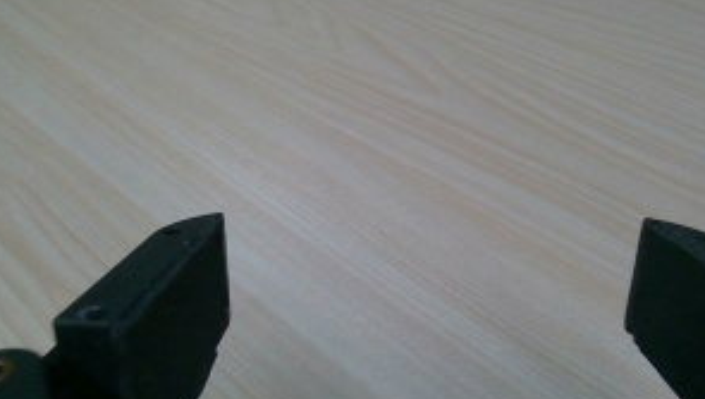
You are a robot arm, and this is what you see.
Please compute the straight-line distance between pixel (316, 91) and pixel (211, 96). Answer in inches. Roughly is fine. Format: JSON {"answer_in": 2}
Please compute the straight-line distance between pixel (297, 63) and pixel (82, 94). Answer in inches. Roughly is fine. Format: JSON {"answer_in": 4}
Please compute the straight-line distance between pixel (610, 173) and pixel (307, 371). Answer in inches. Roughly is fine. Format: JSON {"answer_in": 6}
